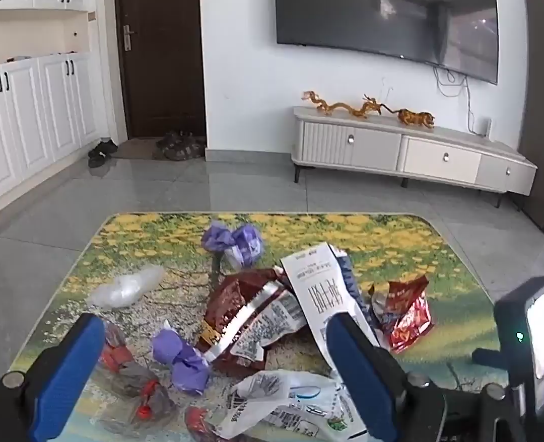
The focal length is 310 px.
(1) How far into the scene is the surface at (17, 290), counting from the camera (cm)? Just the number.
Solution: 89.2
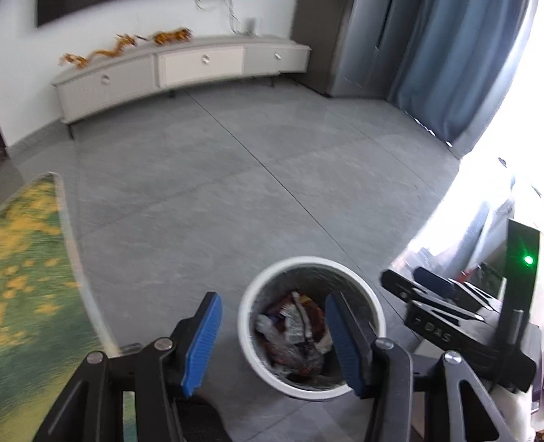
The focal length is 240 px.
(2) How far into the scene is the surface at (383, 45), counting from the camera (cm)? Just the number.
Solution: 150.4
